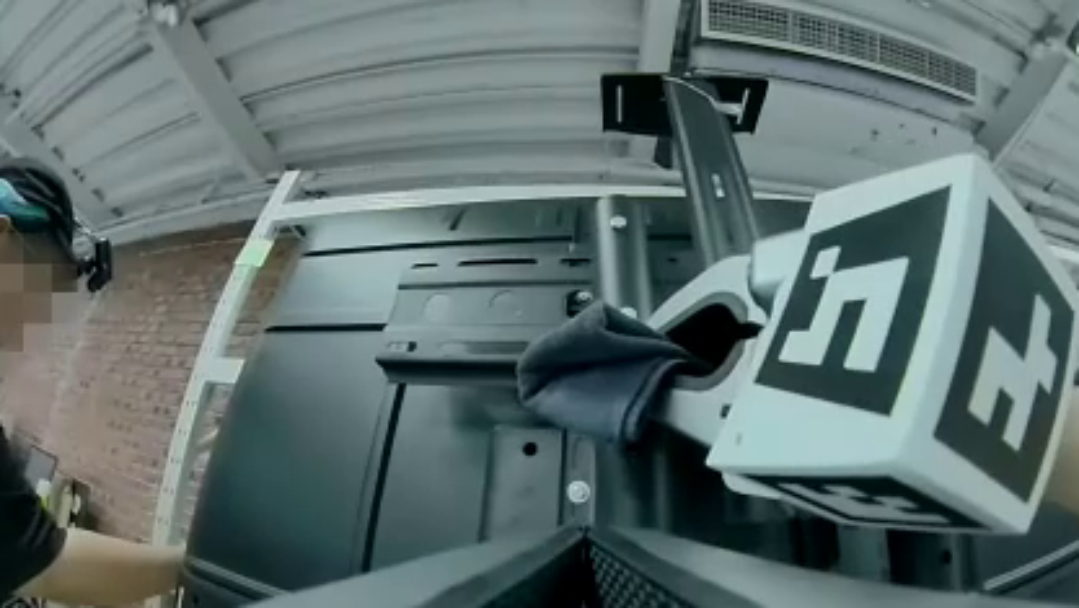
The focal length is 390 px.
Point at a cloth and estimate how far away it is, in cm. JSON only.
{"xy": [593, 373], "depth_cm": 18.9}
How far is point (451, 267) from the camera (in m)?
0.374
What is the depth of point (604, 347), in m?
0.184
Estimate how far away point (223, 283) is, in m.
1.508
